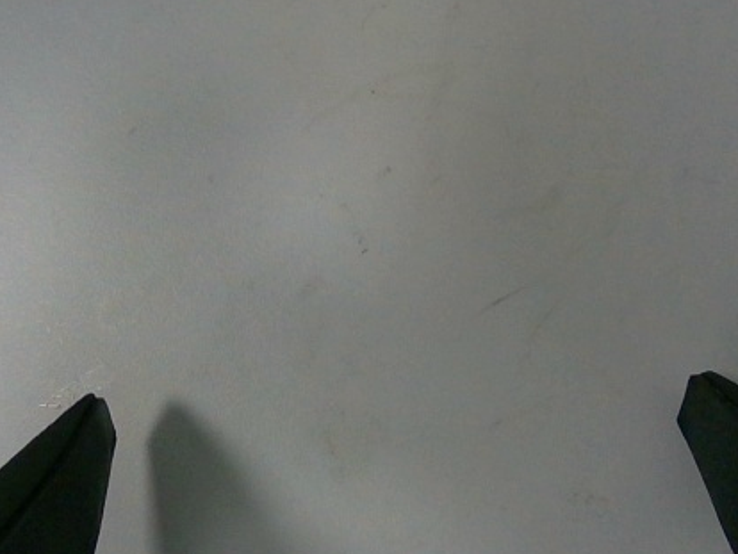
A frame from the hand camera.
- lens-to-point [510, 259] distance: 11 cm.
- point [523, 480] depth estimate: 11 cm.
- point [170, 490] distance from viewpoint: 10 cm.
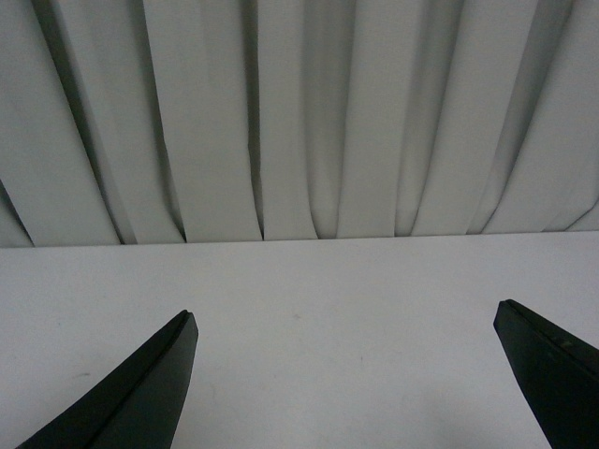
- lens-to-point [228, 302] distance: 50 cm.
- point [136, 398] depth estimate: 7 cm.
- point [21, 334] distance from viewpoint: 45 cm.
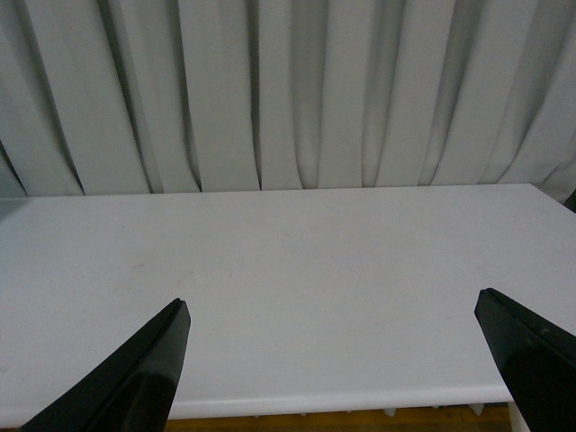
- lens-to-point [406, 315] distance: 46 cm.
- point [427, 99] depth estimate: 58 cm.
- point [215, 371] distance from viewpoint: 39 cm.
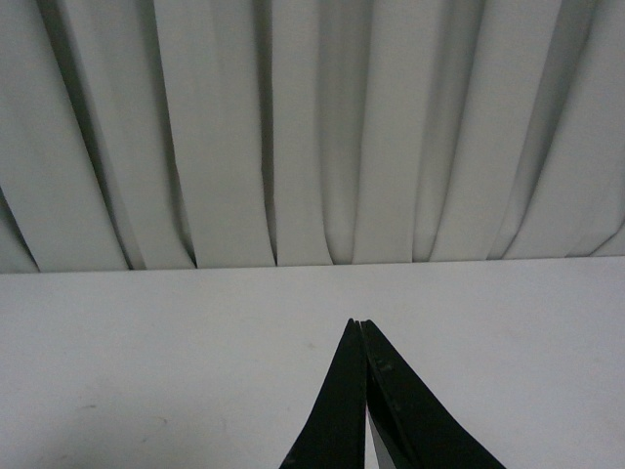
- lens-to-point [607, 364] distance: 45 cm.
- point [173, 383] depth estimate: 43 cm.
- point [136, 419] distance from viewpoint: 39 cm.
